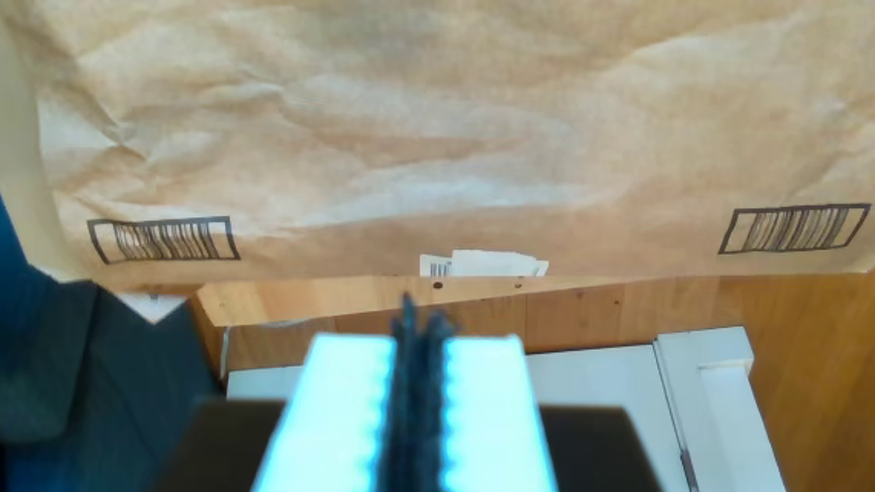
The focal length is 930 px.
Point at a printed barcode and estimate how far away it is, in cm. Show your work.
Position in the image: (196, 238)
Opposite edges: (93, 241), (234, 238)
Span in pixels = sqrt((234 - 93)**2 + (241 - 238)**2) = 141 px
Physical span ~ 7.4 cm
Depth = focal length * physical span / span in pixels = 930 * 7.4 / 141 = 48.8 cm
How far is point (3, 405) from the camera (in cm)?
106.0
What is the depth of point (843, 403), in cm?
230.5
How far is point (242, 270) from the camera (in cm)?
54.2
